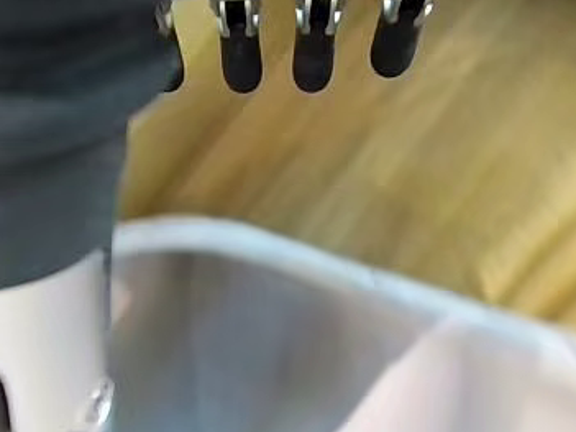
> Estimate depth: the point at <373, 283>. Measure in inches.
6.0in
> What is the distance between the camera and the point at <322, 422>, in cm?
15.1cm
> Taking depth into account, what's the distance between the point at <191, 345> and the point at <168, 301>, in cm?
1.7cm
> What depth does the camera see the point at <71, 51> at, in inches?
1.9in
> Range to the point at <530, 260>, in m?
0.145m
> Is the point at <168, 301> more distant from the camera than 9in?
no
